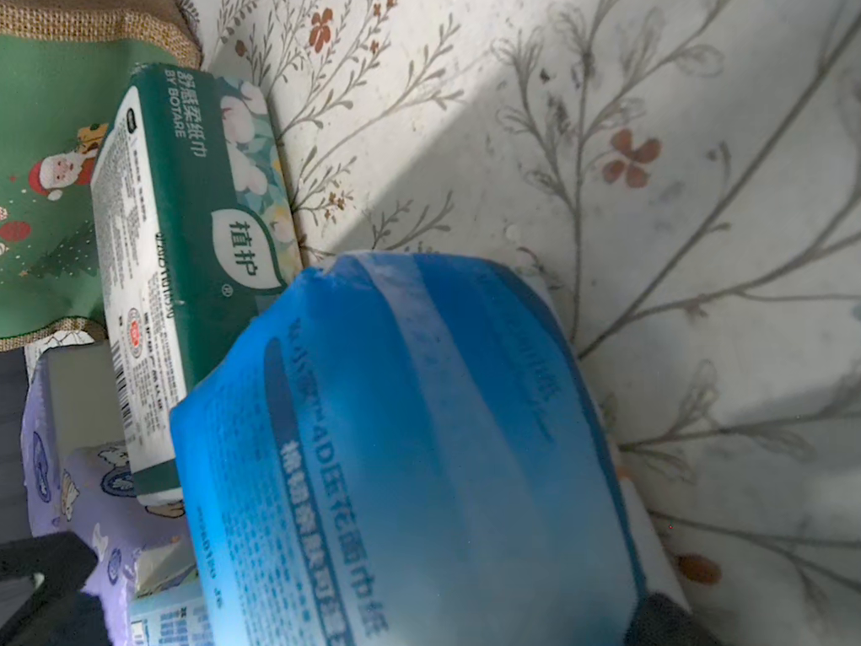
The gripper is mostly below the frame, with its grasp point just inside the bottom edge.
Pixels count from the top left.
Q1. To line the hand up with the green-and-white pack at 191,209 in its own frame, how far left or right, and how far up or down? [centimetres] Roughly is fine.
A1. left 6 centimetres and up 3 centimetres

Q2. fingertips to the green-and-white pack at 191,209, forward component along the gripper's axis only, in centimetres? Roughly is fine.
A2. about 12 centimetres

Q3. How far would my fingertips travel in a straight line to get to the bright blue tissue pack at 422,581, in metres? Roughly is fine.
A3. about 0.02 metres

